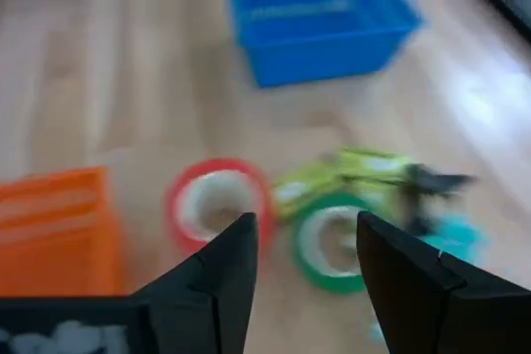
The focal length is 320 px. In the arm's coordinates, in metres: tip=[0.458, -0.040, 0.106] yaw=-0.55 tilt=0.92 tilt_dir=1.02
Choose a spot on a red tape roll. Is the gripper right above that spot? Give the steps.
Red tape roll: at (222, 183)
Going straight down, the gripper lands at: (302, 300)
Error right in the picture ≈ -0.049 m
Error up in the picture ≈ 0.061 m
Picture right, in the arm's axes = (cos(yaw), sin(yaw)) = (cos(-0.55), sin(-0.55)) = (0.853, -0.523)
Picture up, in the arm's axes = (-sin(yaw), cos(yaw)) = (0.523, 0.853)
Move = error right × picture right + error up × picture up = -0.049 × (0.853, -0.523) + 0.061 × (0.523, 0.853) = (-0.010, 0.078) m
Goal = tip + move = (0.458, -0.040) + (-0.010, 0.078) = (0.448, 0.038) m
Length of the move = √((-0.010)² + 0.078²) = 0.079 m
Lined up (within 0.02 m)? 0.079 ≥ 0.02, so no
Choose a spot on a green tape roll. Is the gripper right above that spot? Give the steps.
Green tape roll: at (338, 206)
Going straight down, the gripper lands at: (302, 300)
Error right in the picture ≈ 0.027 m
Error up in the picture ≈ 0.061 m
Picture right, in the arm's axes = (cos(yaw), sin(yaw)) = (cos(-0.55), sin(-0.55)) = (0.853, -0.523)
Picture up, in the arm's axes = (-sin(yaw), cos(yaw)) = (0.523, 0.853)
Move = error right × picture right + error up × picture up = 0.027 × (0.853, -0.523) + 0.061 × (0.523, 0.853) = (0.055, 0.038) m
Goal = tip + move = (0.458, -0.040) + (0.055, 0.038) = (0.513, -0.002) m
Length of the move = √(0.055² + 0.038²) = 0.067 m
Lined up (within 0.02 m)? 0.067 ≥ 0.02, so no
